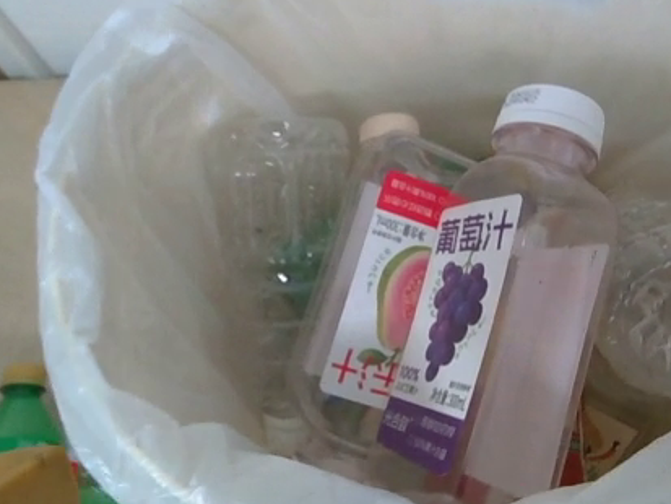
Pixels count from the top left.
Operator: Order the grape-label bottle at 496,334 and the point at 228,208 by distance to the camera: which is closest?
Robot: The grape-label bottle at 496,334.
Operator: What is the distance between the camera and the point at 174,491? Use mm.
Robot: 166 mm.
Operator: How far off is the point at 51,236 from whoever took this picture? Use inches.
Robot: 8.5 in.
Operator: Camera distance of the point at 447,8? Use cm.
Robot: 30.5 cm.
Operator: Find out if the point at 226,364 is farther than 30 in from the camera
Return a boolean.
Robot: False
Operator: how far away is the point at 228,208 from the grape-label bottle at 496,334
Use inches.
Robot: 5.7 in.
